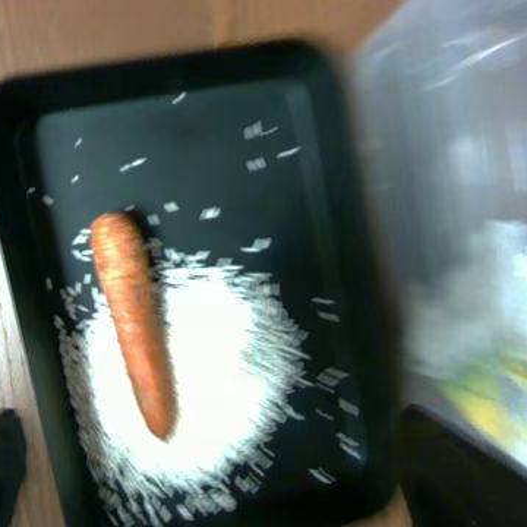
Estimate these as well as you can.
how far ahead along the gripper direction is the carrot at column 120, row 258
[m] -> 0.153 m
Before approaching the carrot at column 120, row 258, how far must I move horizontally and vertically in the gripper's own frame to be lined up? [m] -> Left: 0.043 m, down: 0.034 m
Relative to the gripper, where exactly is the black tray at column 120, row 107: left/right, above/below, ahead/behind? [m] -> Left: 0.047 m, up: 0.033 m, forward: 0.209 m
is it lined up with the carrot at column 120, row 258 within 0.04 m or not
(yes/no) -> No
